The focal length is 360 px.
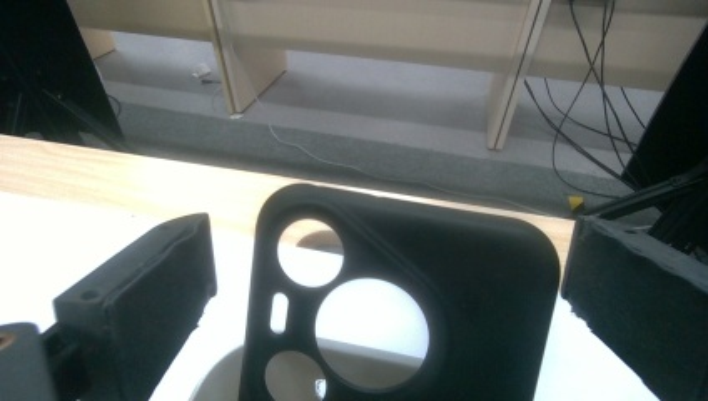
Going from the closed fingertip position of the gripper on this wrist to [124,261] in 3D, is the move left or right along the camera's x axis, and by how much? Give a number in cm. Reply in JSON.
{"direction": "left", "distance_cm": 5.2}

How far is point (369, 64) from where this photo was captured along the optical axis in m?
2.203

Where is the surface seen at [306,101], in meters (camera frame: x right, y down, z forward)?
(-0.240, -0.503, 1.829)

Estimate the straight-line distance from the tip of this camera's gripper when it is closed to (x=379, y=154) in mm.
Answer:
1401

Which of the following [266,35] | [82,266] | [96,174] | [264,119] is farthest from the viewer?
[264,119]

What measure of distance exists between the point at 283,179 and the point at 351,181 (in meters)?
1.017

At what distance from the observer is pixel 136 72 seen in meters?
2.063

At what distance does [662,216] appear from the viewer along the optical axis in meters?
1.025

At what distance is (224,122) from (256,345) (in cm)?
170.6

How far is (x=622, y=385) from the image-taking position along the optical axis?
19.2 cm

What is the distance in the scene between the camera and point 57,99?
1192 millimetres

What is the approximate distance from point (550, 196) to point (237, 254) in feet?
4.353

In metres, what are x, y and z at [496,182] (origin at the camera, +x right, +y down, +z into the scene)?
(0.541, -0.068, 1.377)

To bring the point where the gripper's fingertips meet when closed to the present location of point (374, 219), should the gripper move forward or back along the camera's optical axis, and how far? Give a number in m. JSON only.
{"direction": "back", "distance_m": 0.020}

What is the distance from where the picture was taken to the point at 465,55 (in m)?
1.356

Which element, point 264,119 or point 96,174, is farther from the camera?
point 264,119

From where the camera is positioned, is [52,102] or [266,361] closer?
[266,361]

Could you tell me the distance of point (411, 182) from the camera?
1.368 m

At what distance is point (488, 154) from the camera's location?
1.509m

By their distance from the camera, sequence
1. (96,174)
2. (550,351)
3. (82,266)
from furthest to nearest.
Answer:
(96,174)
(82,266)
(550,351)

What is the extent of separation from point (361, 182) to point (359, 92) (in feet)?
2.492

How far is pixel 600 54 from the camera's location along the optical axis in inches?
46.19

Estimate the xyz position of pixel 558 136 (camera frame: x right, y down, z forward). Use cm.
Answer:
(91.5, -29.0, 161.7)

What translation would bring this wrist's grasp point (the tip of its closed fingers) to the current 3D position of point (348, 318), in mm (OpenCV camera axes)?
(-12, 65, 109)

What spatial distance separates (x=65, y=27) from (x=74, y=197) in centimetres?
106.9

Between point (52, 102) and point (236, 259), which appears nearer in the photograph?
point (236, 259)

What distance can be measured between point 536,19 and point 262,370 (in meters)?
1.429
